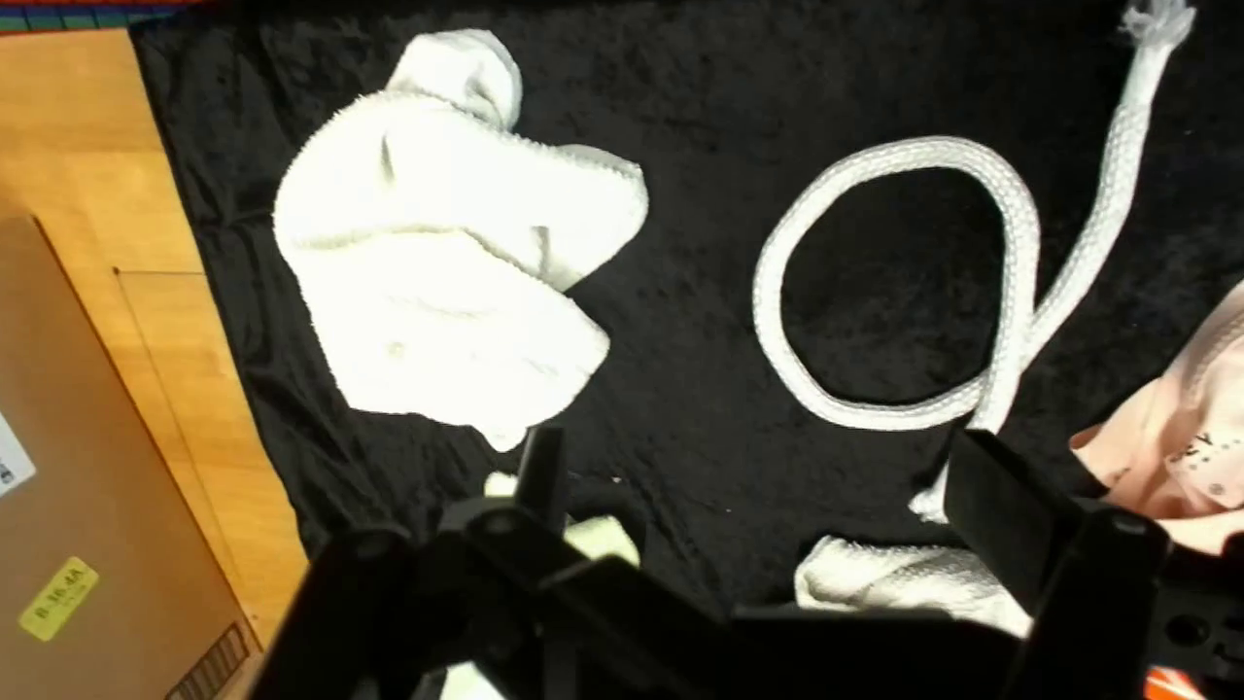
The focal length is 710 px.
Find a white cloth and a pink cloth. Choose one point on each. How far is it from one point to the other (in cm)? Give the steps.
White cloth: at (447, 220), depth ≈ 34.7 cm
Pink cloth: at (1163, 453), depth ≈ 33.2 cm
Gap in the image plane ≈ 35.5 cm
Depth gap = 34.7 − 33.2 = 1.5 cm
Distance = √(gap in the image plane² + depth gap²) = √(35.5² + 1.5²) = 35.5 cm
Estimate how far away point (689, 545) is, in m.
0.458
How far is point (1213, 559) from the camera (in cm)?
11.2
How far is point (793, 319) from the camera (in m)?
0.372
